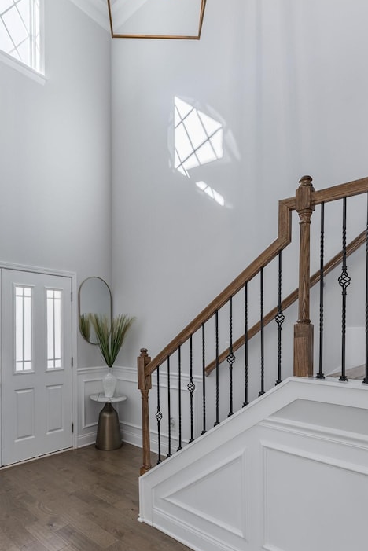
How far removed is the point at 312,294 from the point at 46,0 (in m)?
4.37

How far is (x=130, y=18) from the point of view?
4750 mm

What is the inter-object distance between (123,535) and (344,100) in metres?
3.49

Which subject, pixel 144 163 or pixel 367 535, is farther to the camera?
pixel 144 163

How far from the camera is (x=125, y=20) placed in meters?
4.83

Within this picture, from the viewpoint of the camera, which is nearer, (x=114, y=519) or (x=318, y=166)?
(x=114, y=519)

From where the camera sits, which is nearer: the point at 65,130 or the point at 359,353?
the point at 359,353

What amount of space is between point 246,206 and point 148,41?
100 inches

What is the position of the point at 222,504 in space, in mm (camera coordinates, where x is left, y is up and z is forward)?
(-229, -1355, 2047)

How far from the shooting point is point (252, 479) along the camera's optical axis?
192 cm

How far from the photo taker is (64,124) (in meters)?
4.27

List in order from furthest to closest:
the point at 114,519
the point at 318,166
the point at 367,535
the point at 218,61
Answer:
the point at 218,61 → the point at 318,166 → the point at 114,519 → the point at 367,535

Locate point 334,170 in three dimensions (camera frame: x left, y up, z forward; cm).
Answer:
(-114, 79, 294)

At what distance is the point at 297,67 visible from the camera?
10.6 ft

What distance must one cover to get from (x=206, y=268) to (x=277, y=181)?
1003 millimetres

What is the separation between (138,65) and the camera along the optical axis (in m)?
4.55

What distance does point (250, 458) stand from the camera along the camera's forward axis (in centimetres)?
194

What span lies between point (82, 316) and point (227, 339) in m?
1.80

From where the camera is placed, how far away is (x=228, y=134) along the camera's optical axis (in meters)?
3.60

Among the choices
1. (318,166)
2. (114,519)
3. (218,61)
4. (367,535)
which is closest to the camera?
(367,535)

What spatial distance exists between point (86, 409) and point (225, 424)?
256cm

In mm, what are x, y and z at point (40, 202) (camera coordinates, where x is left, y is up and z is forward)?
(1569, 786, 3908)

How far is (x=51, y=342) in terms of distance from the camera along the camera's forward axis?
3.86 meters
